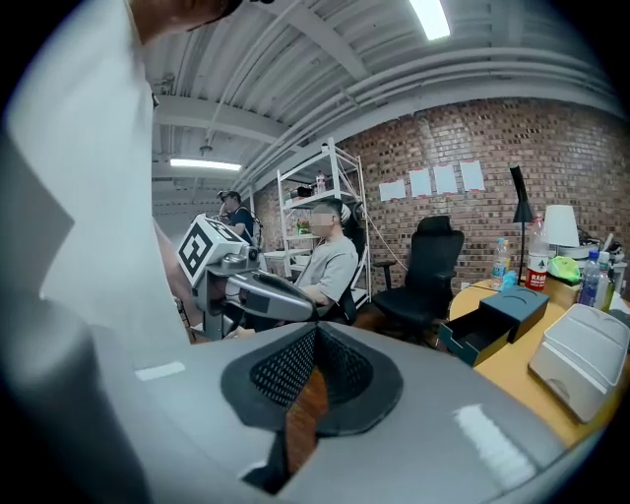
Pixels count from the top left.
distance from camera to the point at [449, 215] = 1.10 m
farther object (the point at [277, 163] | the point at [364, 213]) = The point at [277, 163]
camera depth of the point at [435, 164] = 1.08 m
